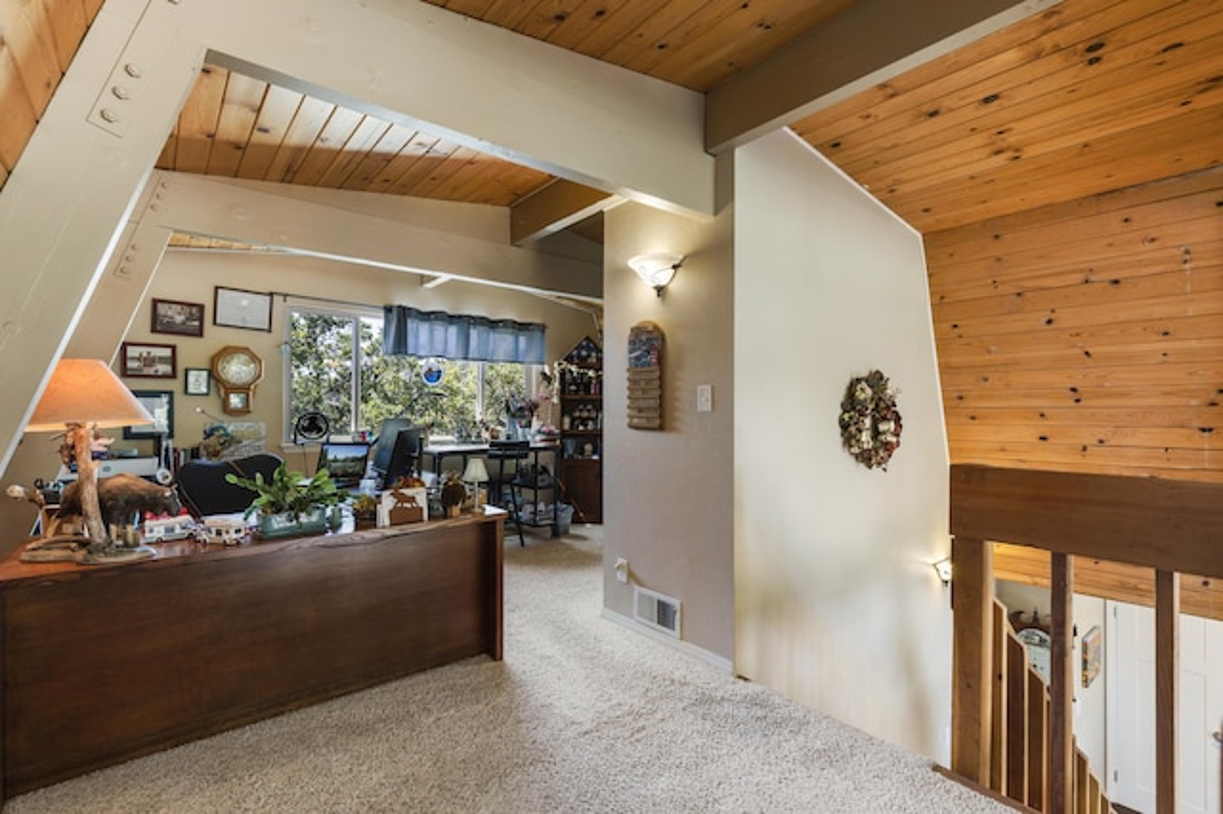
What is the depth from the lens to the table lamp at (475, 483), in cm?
403.9
